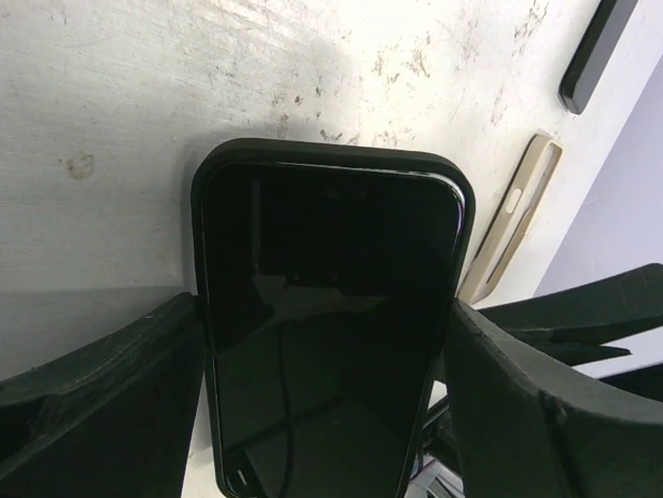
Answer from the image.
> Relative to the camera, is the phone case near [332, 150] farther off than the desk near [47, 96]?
Yep
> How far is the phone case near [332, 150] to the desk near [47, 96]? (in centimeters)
6.3
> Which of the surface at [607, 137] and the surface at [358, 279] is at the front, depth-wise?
surface at [358, 279]
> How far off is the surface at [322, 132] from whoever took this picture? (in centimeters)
16.3
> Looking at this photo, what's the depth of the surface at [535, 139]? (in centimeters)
35.0
